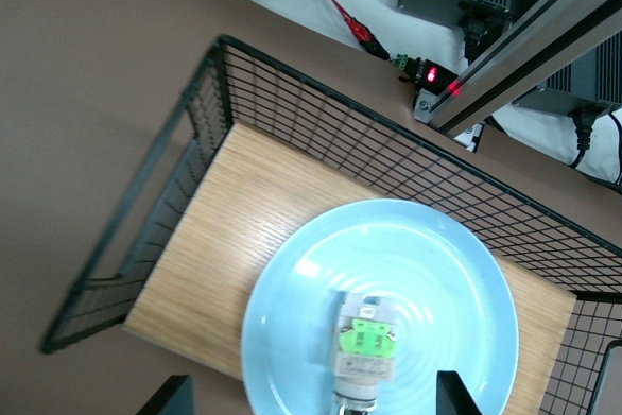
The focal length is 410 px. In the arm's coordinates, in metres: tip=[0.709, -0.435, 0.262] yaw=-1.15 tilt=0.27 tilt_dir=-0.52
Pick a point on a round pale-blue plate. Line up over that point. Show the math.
Round pale-blue plate: at (296, 296)
Going straight down, the gripper lands at: (292, 333)
Gap right in the picture ≈ 0.003 m
Gap up in the picture ≈ 0.024 m
Picture right, in the arm's axes = (cos(yaw), sin(yaw)) = (cos(-1.15), sin(-1.15)) = (0.408, -0.913)
Picture up, in the arm's axes = (-sin(yaw), cos(yaw)) = (0.913, 0.408)
Move = gap right × picture right + gap up × picture up = 0.003 × (0.408, -0.913) + 0.024 × (0.913, 0.408) = (0.023, 0.007) m
Goal = tip + move = (0.709, -0.435) + (0.023, 0.007) = (0.732, -0.428) m
Length of the move = √(0.023² + 0.007²) = 0.024 m
Already lined up (within 0.02 m)? 0.024 ≥ 0.02, so no
